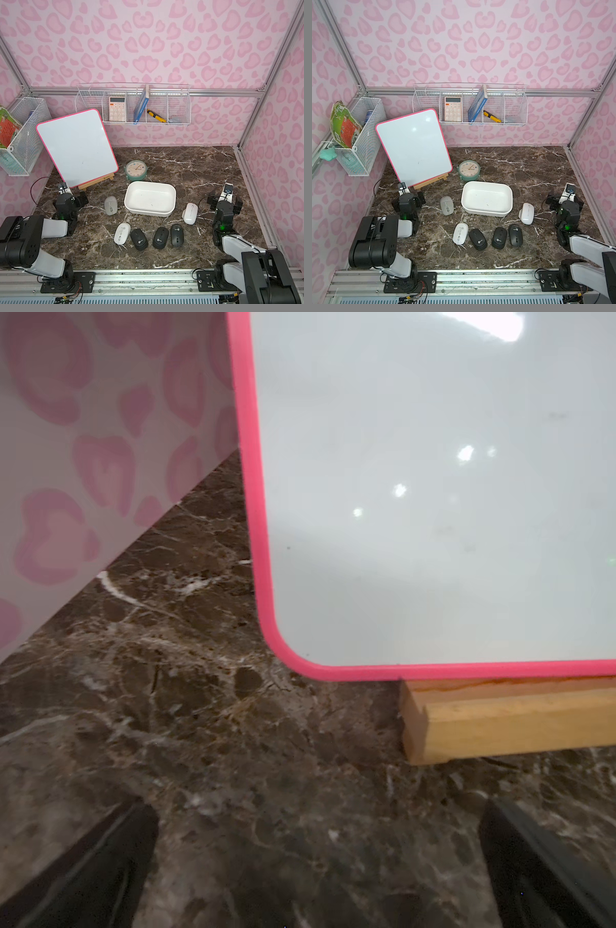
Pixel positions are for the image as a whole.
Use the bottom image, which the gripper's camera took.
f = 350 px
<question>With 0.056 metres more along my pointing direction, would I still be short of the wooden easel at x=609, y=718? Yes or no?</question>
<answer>No</answer>
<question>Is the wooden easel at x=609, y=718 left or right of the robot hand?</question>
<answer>Right</answer>
